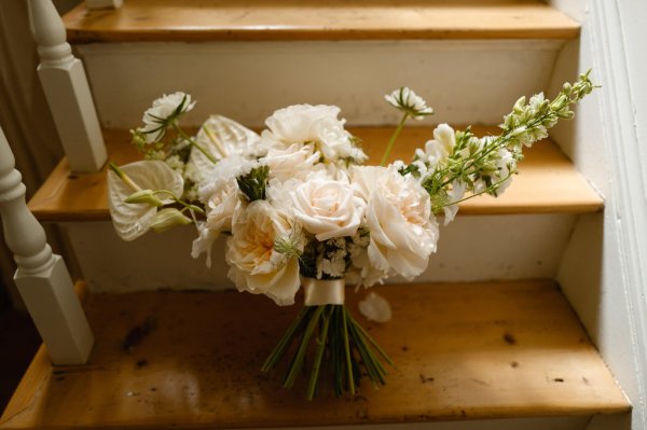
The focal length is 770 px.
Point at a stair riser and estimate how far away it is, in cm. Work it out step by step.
Pixel: (452, 258)
Edge pixels: (77, 258), (564, 245)
Apparent size = sqrt((564 - 77)^2 + (258 - 245)^2) = 487 px
True size ≈ 71.8 cm
Distance = focal length * true size / apparent size = 770 * 71.8 / 487 = 113.5 cm
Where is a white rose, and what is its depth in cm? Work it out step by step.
Pixel: (397, 220)
Edge pixels: (377, 167), (415, 275)
Apparent size = sqrt((415 - 377)^2 + (275 - 167)^2) = 114 px
True size ≈ 11.6 cm
Distance = focal length * true size / apparent size = 770 * 11.6 / 114 = 78.4 cm
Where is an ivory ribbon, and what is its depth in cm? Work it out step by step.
Pixel: (324, 291)
Edge pixels: (304, 289), (343, 292)
Apparent size = sqrt((343 - 304)^2 + (292 - 289)^2) = 39 px
True size ≈ 4.5 cm
Distance = focal length * true size / apparent size = 770 * 4.5 / 39 = 88.8 cm
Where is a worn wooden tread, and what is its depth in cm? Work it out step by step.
Pixel: (521, 196)
Edge pixels: (33, 196), (581, 179)
Apparent size = sqrt((581 - 33)^2 + (196 - 179)^2) = 548 px
True size ≈ 74.9 cm
Distance = focal length * true size / apparent size = 770 * 74.9 / 548 = 105.2 cm
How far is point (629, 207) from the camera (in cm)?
98.0
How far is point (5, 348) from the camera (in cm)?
144.8
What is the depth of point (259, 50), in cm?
110.7
